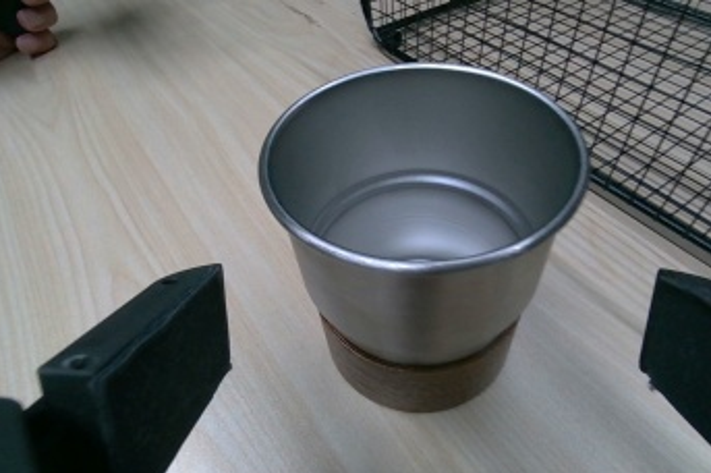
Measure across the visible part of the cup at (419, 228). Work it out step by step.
Physical size ~ 7.3 cm
Edges: (262, 152), (535, 284)
Size in the image = sqrt((535 - 262)**2 + (284 - 152)**2) = 303 px
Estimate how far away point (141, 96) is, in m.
0.29
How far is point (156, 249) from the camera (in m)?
0.20
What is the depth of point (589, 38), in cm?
31.7
